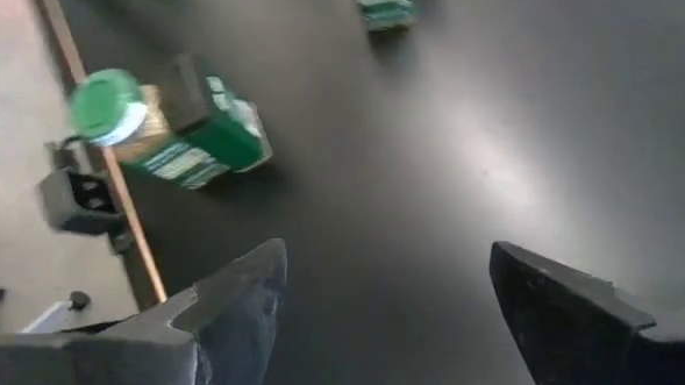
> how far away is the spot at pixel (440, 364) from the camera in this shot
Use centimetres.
It's roughly 25 cm from the lens.
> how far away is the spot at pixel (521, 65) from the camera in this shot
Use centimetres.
It's roughly 28 cm from the lens.
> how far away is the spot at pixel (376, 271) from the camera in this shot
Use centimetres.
It's roughly 28 cm from the lens.
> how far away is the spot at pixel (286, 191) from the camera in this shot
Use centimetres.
It's roughly 31 cm from the lens.
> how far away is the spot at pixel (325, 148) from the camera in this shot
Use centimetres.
It's roughly 31 cm from the lens.
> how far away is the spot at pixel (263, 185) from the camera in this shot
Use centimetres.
It's roughly 32 cm from the lens.
